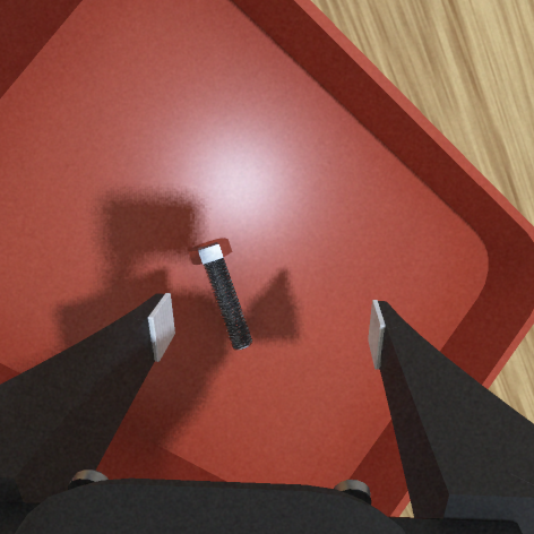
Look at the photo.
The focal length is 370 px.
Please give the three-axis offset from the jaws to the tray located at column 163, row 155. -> Travel 0.07 m left, 0.04 m up and 0.10 m forward.
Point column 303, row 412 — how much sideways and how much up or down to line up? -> Needs 0.01 m right and 0.12 m down to point at point column 303, row 412.
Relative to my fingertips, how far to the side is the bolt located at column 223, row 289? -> It's 0.03 m left.
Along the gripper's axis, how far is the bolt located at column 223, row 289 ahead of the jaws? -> 0.07 m or so.
